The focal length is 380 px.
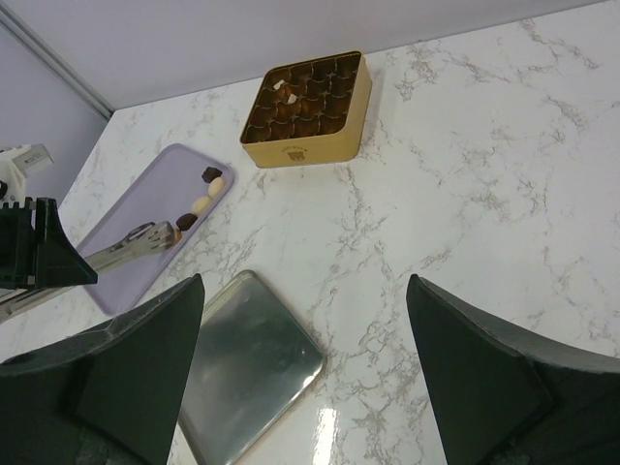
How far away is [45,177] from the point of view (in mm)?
855

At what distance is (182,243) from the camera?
1.995 ft

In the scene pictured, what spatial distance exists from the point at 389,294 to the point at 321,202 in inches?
6.81

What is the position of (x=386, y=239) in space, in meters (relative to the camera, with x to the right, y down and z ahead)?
(0.097, 0.008, 0.475)

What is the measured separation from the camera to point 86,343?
0.084 meters

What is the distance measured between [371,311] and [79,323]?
1.589 ft

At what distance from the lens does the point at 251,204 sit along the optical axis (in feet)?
1.958

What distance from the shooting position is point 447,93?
0.558m

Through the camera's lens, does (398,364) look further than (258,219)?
No

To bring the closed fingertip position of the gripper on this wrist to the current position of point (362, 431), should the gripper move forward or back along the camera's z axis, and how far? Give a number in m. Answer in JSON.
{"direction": "forward", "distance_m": 0.228}

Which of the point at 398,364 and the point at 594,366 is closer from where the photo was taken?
the point at 594,366

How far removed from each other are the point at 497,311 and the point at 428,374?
304mm

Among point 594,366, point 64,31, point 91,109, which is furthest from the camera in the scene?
point 91,109

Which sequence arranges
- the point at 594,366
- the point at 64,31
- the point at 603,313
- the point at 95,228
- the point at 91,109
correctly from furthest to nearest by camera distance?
the point at 91,109 → the point at 64,31 → the point at 95,228 → the point at 603,313 → the point at 594,366

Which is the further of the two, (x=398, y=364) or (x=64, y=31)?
(x=64, y=31)

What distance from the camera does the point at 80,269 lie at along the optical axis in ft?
1.488

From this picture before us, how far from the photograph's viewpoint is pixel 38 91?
844 millimetres

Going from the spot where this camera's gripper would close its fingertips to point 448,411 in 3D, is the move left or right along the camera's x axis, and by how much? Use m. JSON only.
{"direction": "right", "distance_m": 0.042}

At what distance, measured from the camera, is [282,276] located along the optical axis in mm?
507

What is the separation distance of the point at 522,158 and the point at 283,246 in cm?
32.5

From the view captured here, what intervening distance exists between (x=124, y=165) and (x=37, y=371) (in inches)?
33.01

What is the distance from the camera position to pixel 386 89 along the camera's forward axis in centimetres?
61.2

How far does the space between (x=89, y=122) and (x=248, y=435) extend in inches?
35.03

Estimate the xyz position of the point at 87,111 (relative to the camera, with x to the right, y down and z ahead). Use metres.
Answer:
(-0.560, -0.308, 0.951)

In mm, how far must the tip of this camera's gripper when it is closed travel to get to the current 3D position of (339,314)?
311

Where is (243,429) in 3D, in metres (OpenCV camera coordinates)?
(-0.072, 0.220, 0.421)

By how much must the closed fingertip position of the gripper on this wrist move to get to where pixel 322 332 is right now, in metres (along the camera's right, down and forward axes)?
(0.018, 0.096, 0.297)
